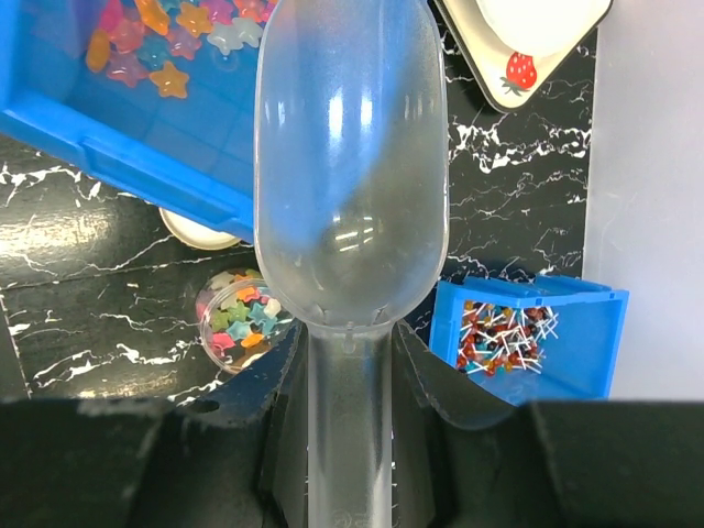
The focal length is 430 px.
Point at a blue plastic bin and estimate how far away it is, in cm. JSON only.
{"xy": [580, 358], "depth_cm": 58.0}
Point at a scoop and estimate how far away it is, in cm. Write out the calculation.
Pixel: (350, 120)
Opposite edges: (260, 264), (441, 264)
Span in the image = 441 - 260 = 181 px
Actual span ≈ 5.2 cm
Depth = focal length * actual span / span in the image = 430 * 5.2 / 181 = 12.4 cm
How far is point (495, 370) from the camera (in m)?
0.59
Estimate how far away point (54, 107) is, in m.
0.18
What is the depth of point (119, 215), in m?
0.35
